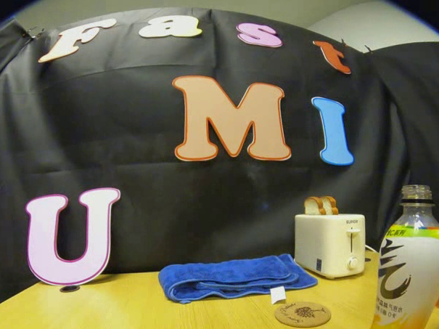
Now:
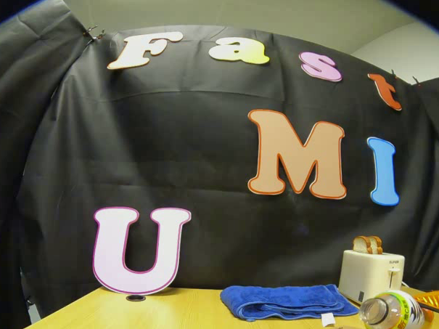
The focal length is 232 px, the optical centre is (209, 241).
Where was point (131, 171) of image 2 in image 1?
[59, 156]
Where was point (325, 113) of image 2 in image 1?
[262, 76]
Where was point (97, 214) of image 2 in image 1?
[28, 206]
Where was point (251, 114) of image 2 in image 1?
[176, 81]
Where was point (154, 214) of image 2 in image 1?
[82, 197]
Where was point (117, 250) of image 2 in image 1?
[48, 241]
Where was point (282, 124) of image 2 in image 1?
[211, 88]
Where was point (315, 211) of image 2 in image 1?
[257, 176]
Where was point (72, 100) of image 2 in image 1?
[3, 97]
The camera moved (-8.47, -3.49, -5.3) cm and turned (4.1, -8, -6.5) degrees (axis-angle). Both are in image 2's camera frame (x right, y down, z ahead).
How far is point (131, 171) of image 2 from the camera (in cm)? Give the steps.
Same point in image 1: (59, 156)
Lens distortion: too large to triangulate
Estimated depth ≈ 61.3 cm
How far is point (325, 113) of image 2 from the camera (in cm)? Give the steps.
Same point in image 1: (262, 76)
Lens distortion: too large to triangulate
Estimated depth ≈ 58.3 cm
